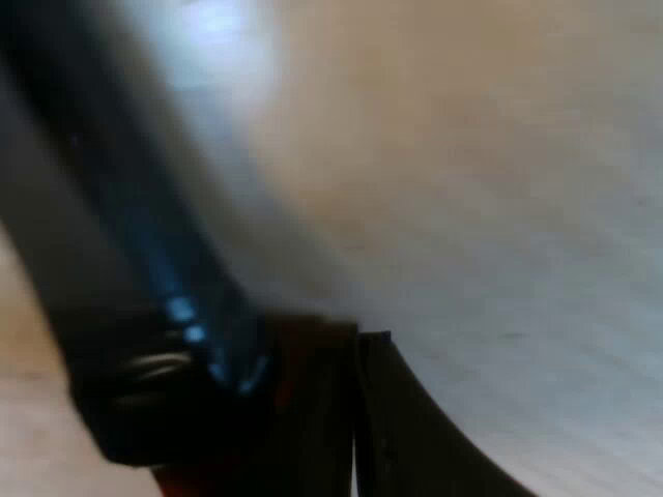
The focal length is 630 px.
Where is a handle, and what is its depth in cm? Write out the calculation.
Position in the image: (124, 259)
Edges: (20, 260), (178, 193)
Apparent size = sqrt((178 - 20)**2 + (260 - 193)**2) = 172 px
True size ~ 2.5 cm
Depth = focal length * true size / apparent size = 630 * 2.5 / 172 = 9.2 cm
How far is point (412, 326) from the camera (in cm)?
11.9
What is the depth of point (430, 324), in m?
0.119
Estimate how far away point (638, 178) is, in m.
0.106
